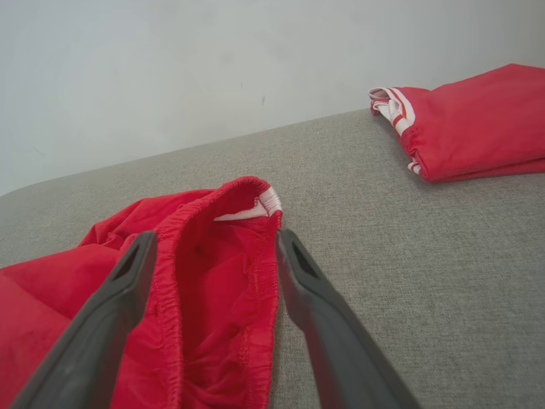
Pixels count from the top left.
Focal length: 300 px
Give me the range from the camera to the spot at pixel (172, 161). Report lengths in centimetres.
Roughly 38.1 centimetres.

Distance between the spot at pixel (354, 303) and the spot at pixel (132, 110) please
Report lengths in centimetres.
It comes to 55.9 centimetres.

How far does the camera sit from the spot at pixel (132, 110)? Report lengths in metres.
The depth is 0.558 metres.

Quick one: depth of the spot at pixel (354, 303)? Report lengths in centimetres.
17.1 centimetres from the camera.

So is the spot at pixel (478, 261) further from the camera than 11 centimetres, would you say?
Yes.

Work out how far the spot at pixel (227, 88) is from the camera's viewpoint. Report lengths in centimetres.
It's about 52.7 centimetres away.

